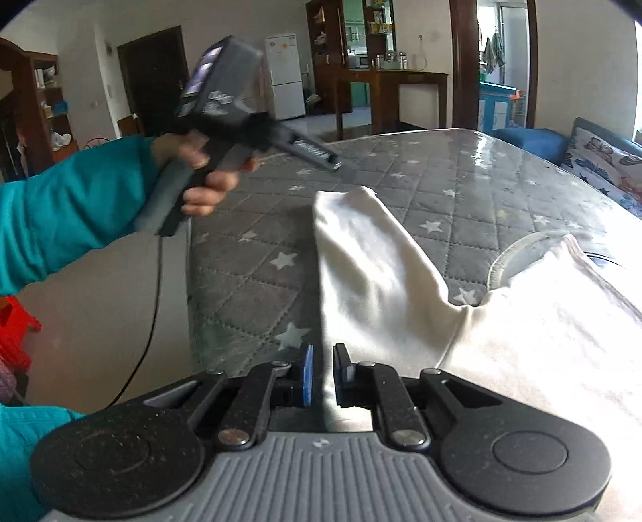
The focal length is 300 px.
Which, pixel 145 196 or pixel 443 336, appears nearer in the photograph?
pixel 443 336

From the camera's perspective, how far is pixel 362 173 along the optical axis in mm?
443

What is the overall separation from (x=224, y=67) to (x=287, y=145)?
9.0 centimetres

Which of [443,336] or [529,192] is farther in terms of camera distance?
[529,192]

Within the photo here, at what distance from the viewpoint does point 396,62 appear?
2.329 metres

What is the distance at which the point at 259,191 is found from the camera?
16.88 inches

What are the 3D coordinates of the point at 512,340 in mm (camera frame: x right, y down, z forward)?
(142, 47, 185)

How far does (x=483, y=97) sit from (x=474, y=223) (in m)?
3.226

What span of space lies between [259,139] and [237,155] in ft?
0.109

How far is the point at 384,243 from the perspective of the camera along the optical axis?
10.77 inches

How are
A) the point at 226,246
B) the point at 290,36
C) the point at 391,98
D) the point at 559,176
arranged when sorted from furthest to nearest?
the point at 290,36, the point at 391,98, the point at 559,176, the point at 226,246

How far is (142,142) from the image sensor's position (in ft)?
0.775

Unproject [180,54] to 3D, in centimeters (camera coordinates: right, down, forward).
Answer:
(-222.3, -353.3, 331.6)

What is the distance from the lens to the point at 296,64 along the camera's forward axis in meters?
3.666

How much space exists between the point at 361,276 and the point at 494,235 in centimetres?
17.5

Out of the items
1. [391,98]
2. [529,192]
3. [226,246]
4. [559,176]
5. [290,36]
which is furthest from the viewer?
[290,36]

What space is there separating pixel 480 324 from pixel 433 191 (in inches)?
9.63

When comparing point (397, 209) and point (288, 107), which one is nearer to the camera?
point (397, 209)

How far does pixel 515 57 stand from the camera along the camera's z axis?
2.485m

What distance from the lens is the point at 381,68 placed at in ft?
7.888

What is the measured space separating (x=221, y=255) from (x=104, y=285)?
1.770 m

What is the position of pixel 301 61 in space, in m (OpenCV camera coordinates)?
(-0.326, -3.527, 3.916)

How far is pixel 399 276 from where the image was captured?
0.240 meters
